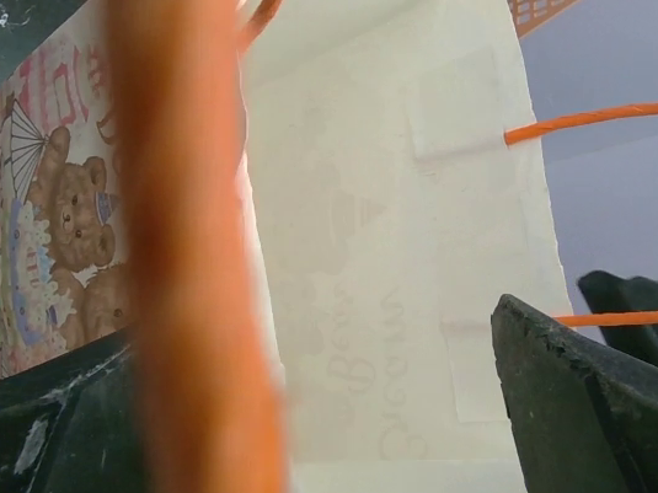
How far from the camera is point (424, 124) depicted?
231mm

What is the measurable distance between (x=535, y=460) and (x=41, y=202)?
19.9 centimetres

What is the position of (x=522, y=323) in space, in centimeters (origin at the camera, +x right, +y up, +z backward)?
(4.5, -1.8, -12.2)

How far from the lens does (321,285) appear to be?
247mm

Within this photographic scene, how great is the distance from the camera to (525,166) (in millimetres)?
207

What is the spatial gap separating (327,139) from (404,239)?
0.061m

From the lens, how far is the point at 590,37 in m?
0.748

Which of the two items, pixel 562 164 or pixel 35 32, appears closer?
pixel 35 32

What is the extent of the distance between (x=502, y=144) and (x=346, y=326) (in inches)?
4.10

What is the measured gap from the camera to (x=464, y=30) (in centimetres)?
22.3

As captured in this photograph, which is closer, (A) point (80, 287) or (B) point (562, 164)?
(A) point (80, 287)

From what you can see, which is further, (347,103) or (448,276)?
(347,103)

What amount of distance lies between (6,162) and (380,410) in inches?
7.75

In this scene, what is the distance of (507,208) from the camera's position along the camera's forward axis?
0.208m

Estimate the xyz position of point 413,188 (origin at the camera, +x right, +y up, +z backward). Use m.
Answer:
(0.037, 0.025, -0.231)

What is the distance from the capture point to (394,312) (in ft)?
0.759

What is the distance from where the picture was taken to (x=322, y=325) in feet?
0.810

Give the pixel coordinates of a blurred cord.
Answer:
[185, 260]

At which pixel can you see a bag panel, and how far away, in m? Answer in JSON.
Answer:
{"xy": [388, 248], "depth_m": 0.233}
